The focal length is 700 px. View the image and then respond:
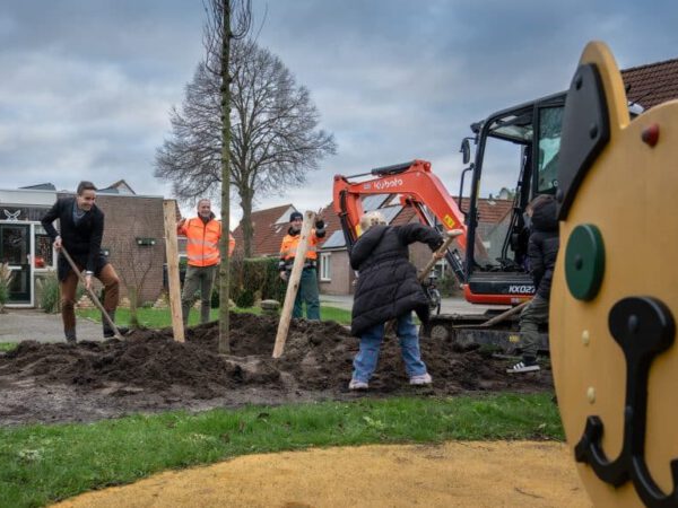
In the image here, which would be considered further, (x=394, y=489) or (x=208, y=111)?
(x=208, y=111)

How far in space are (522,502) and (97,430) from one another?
2664mm

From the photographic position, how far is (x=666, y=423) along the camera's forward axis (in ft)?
5.11

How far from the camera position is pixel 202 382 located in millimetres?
6193

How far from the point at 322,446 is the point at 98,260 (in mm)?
5185

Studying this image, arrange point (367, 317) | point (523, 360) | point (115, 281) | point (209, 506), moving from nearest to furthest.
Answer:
1. point (209, 506)
2. point (367, 317)
3. point (523, 360)
4. point (115, 281)

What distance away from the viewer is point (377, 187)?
35.8 feet

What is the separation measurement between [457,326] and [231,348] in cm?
312

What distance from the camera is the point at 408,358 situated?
645cm

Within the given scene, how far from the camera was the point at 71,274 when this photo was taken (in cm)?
845

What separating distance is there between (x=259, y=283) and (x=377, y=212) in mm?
15522

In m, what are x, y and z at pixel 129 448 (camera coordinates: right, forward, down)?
(-1.23, 4.03, 1.14)

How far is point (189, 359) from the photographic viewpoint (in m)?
6.56

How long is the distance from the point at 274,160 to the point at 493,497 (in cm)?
3153

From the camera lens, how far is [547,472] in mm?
3946

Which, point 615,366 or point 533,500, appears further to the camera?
point 533,500

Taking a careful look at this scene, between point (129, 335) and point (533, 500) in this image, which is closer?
point (533, 500)

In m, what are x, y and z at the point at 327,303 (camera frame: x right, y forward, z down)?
(-0.50, 28.96, 2.04)

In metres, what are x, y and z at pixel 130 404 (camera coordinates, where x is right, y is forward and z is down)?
(-1.66, 5.47, 1.20)

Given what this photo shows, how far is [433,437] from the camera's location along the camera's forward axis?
4635 millimetres

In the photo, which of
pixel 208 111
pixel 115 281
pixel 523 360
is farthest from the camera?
pixel 208 111

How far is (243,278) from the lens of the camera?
21.7 m

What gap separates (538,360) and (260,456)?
172 inches
